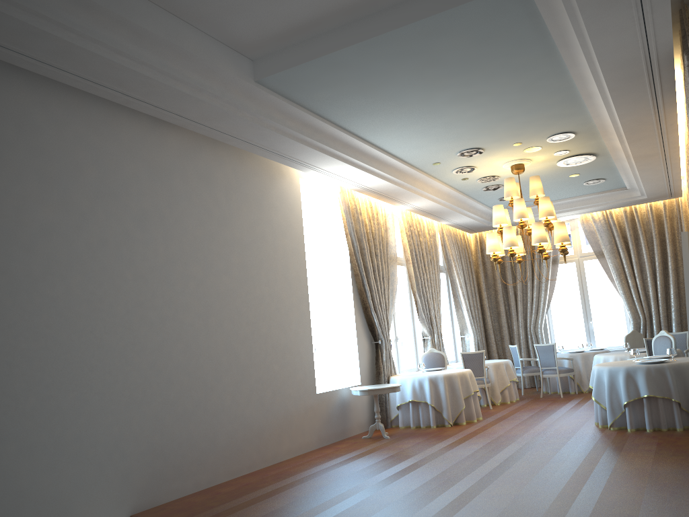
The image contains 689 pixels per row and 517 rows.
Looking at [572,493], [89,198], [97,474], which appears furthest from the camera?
[89,198]

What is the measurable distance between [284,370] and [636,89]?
18.4 feet

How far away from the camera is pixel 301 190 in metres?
10.0

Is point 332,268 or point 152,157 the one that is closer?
point 152,157

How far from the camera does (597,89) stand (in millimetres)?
7252

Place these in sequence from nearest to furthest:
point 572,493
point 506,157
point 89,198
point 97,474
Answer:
point 572,493 → point 97,474 → point 89,198 → point 506,157

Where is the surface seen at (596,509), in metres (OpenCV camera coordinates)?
(1.96, 1.95, 4.64)

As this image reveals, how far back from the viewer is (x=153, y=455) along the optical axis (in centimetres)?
606

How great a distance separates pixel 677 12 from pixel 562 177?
5.64 meters

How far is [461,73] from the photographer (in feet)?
22.0

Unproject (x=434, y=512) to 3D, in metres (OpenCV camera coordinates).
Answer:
(0.74, 2.10, 4.94)

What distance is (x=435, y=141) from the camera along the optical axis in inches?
352

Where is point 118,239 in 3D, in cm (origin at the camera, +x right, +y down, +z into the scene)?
(-230, -20, 609)

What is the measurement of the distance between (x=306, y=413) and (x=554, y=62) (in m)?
5.56

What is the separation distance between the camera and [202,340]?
691cm

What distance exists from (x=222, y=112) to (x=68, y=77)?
1603 millimetres

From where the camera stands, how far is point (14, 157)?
5.24 m

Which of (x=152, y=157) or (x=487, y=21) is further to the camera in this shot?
(x=152, y=157)

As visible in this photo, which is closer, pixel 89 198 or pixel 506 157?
pixel 89 198

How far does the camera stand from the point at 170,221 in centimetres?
676

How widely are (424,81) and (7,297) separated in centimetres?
477

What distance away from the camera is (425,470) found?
6527mm

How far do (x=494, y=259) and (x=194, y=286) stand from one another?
17.7 feet
